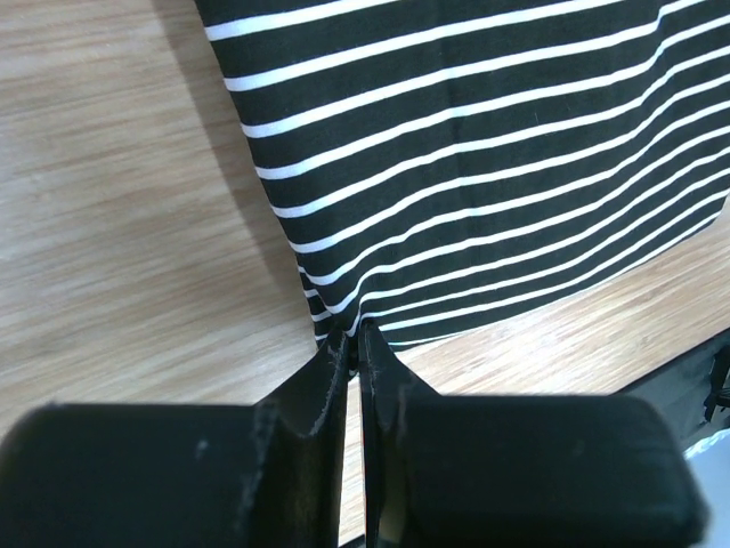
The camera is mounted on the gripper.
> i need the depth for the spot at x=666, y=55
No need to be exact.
15 cm
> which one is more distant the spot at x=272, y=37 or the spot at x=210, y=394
the spot at x=210, y=394
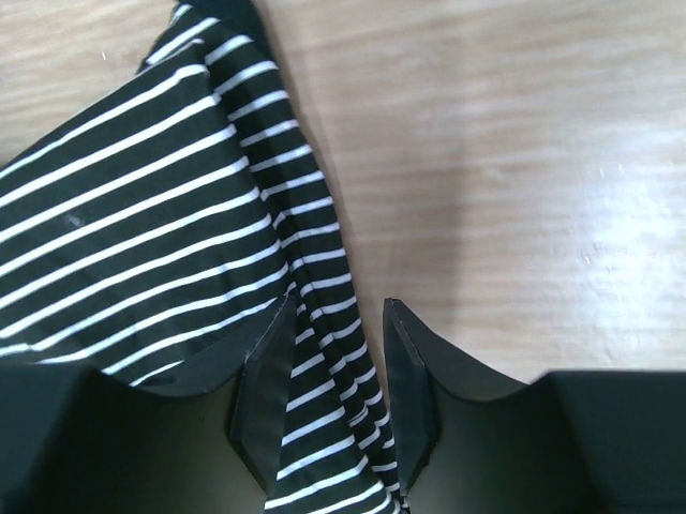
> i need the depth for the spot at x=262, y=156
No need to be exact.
14 cm
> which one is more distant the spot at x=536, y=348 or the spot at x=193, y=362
the spot at x=536, y=348
